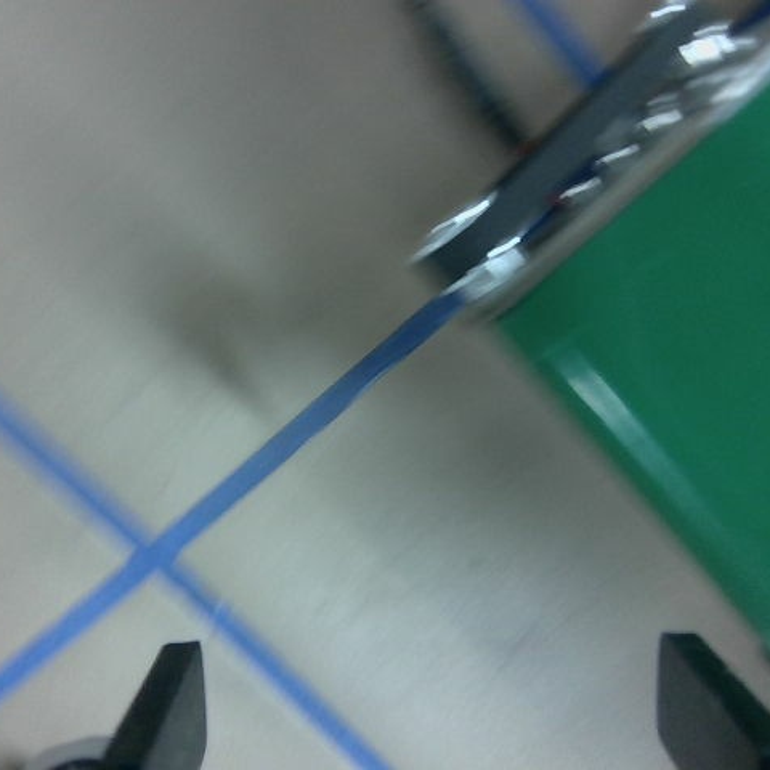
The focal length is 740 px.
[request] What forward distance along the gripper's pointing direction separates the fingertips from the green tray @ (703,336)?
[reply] 7.9cm
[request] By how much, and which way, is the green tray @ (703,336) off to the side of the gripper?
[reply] 9.1cm to the right
